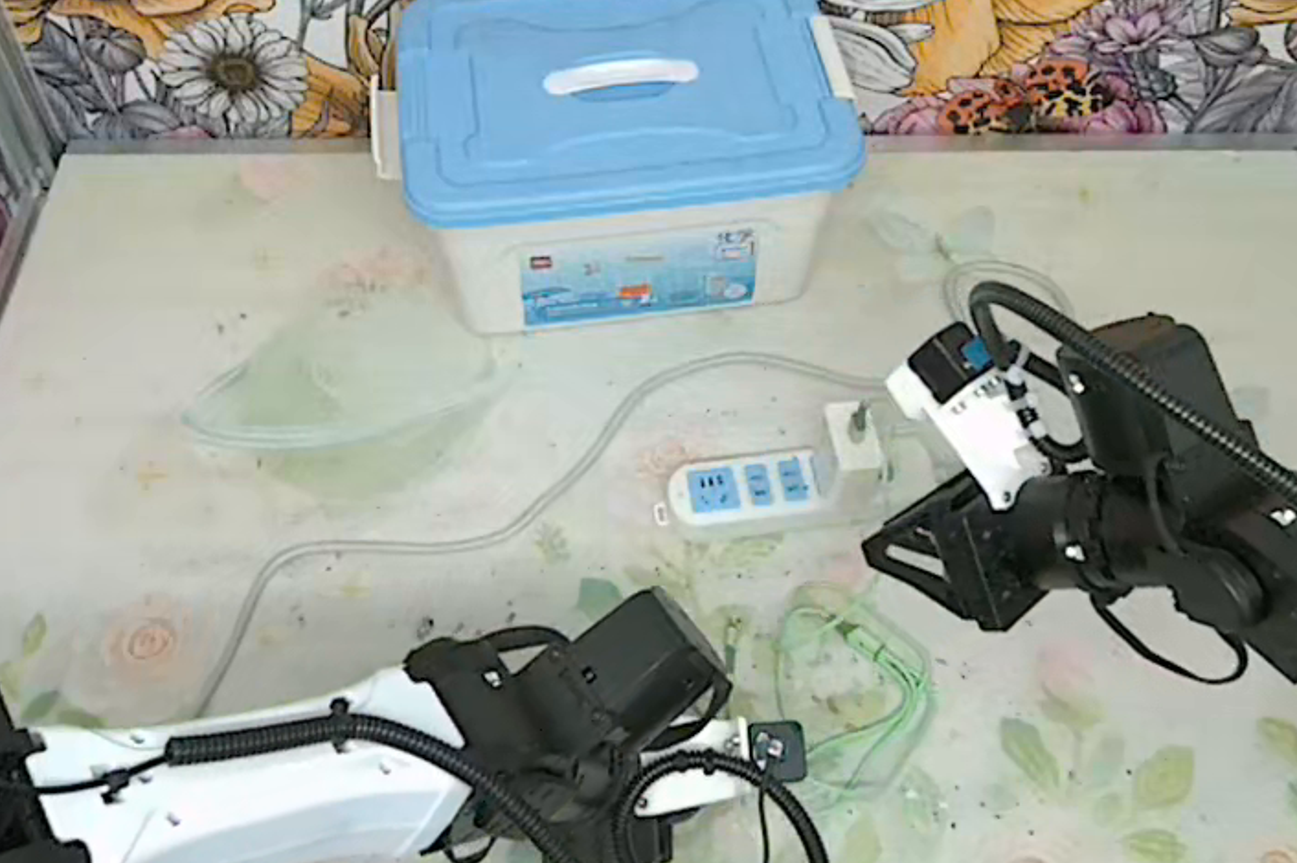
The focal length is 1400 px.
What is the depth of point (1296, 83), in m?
1.240
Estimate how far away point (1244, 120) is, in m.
1.276
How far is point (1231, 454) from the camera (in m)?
0.525
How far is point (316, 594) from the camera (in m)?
0.964
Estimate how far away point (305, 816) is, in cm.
52.4
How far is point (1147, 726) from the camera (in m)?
0.912
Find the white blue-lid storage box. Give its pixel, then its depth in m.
(583, 147), 0.999 m
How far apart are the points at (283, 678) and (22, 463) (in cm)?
27.5
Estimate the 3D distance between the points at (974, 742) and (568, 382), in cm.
39.5
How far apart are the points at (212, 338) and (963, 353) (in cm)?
64.5
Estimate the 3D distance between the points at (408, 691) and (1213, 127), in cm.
97.6
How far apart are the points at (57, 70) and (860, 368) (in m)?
0.736
